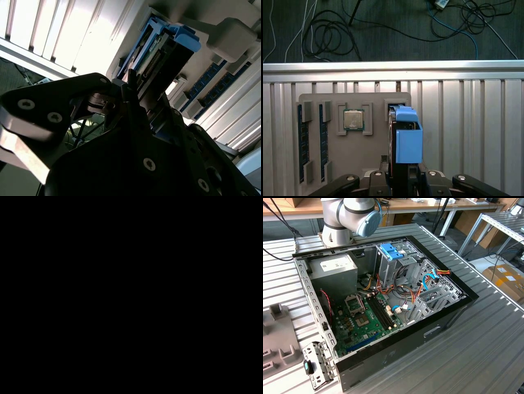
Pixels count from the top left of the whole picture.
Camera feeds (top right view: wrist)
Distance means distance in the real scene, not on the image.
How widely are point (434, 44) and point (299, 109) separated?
1.054m

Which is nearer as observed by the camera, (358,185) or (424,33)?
(358,185)

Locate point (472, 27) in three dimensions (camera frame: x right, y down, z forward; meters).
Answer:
(0.563, -0.518, 1.132)

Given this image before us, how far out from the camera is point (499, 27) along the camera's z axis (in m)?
1.135

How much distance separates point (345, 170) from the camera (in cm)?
30.2

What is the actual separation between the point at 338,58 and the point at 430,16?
716mm

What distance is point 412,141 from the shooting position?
0.370 ft

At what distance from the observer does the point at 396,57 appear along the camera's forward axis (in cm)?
113.1

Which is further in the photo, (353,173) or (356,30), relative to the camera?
(356,30)

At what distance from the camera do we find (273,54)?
45.22 inches

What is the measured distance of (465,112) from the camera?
0.308m

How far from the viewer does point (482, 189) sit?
0.094 meters

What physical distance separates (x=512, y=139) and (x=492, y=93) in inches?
3.83

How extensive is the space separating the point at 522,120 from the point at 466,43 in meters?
0.975

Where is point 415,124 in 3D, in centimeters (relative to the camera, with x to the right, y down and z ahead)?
(1.7, 1.9, 12.2)

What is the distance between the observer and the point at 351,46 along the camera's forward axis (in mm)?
1134

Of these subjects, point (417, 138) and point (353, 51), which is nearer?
point (417, 138)
